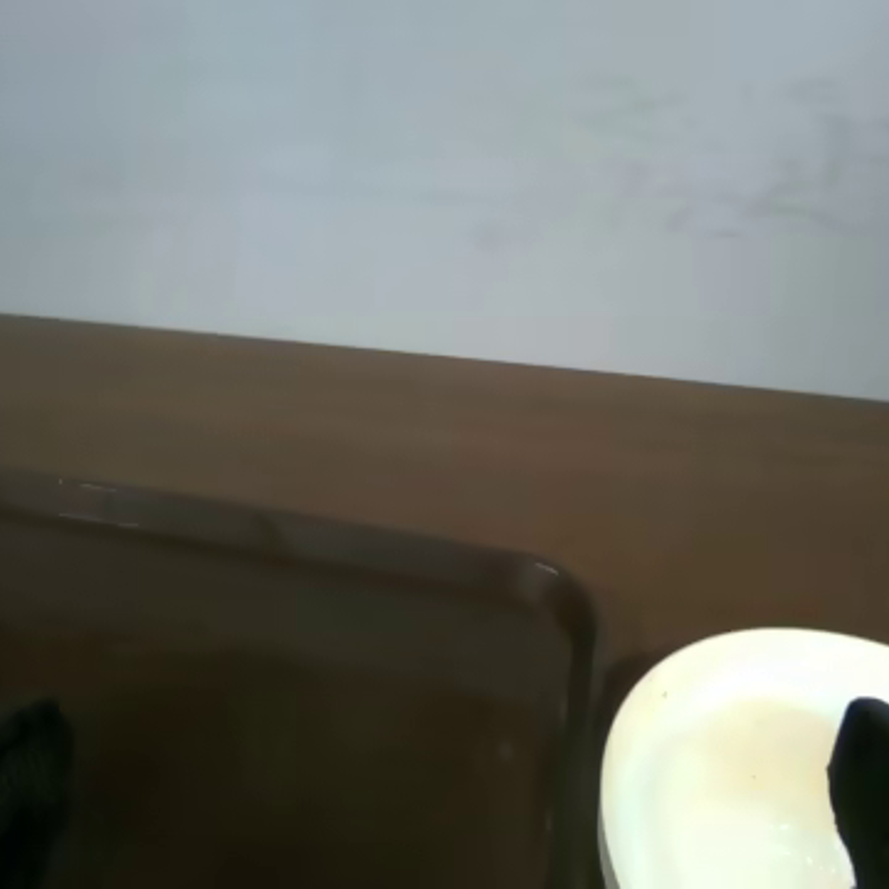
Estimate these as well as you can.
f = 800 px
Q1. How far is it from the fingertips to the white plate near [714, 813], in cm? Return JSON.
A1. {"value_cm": 23.1}

